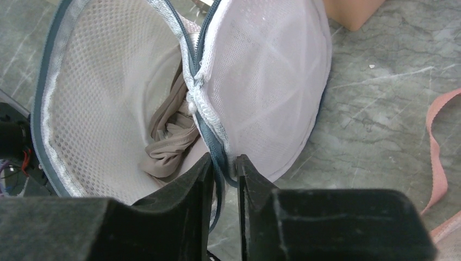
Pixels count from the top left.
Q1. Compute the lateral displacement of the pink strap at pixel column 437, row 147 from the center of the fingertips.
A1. Right 16.6 cm.

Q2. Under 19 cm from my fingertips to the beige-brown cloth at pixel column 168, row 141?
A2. Yes.

